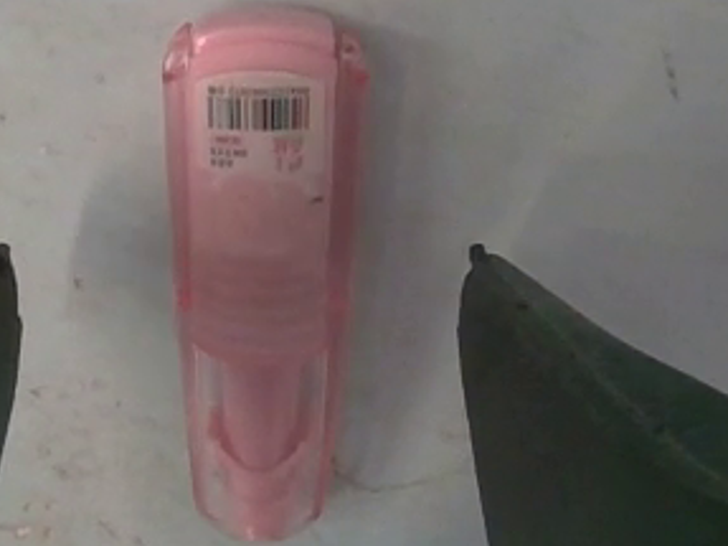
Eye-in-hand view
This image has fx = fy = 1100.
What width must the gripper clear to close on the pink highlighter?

2.4 centimeters

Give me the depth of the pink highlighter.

14.0 centimeters

